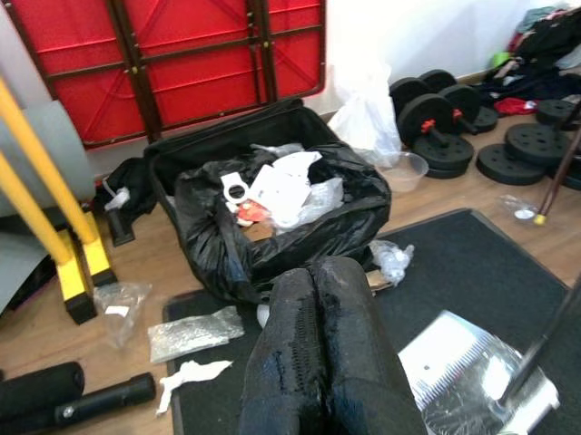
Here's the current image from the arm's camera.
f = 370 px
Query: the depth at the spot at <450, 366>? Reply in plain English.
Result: In camera coordinates, the spot at <450, 366> has a depth of 76.5cm.
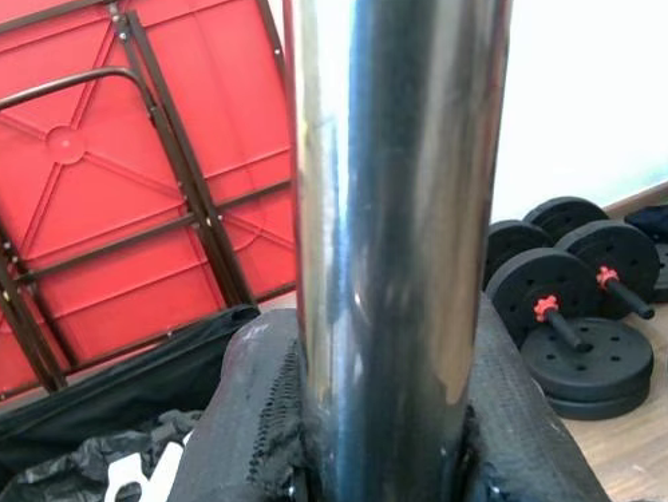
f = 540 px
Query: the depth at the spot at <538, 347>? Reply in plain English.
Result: In camera coordinates, the spot at <538, 347> has a depth of 100.2cm.
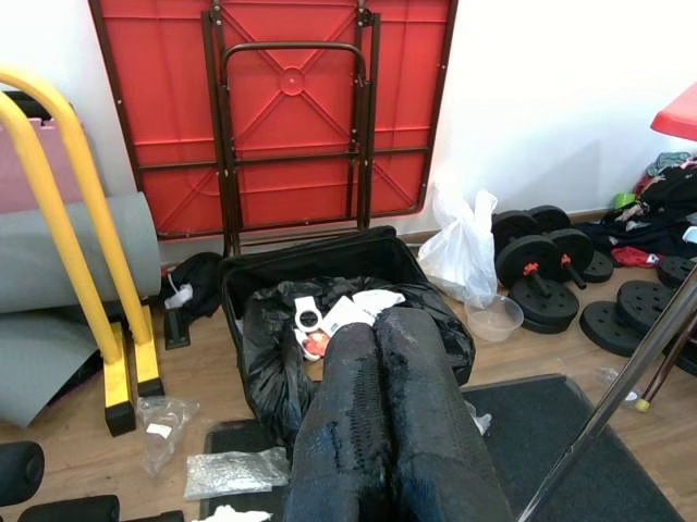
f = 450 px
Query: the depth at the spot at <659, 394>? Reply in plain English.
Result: In camera coordinates, the spot at <659, 394> has a depth of 118.1cm.
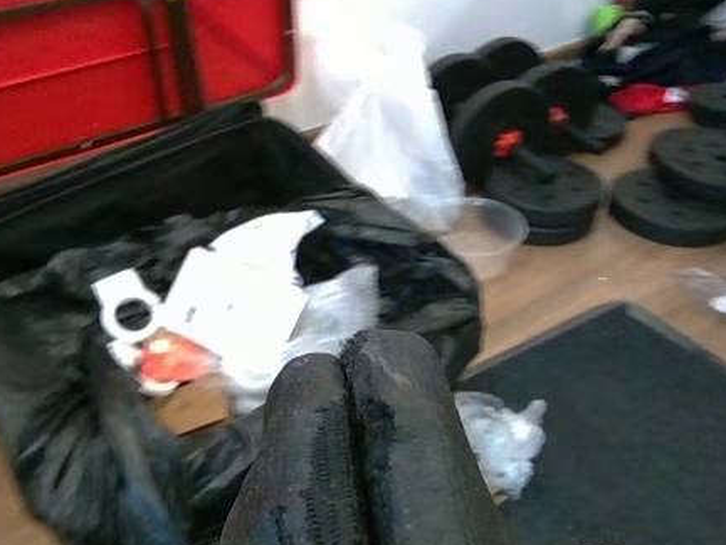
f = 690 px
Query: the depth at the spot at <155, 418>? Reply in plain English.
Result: In camera coordinates, the spot at <155, 418> has a depth of 57.7cm.
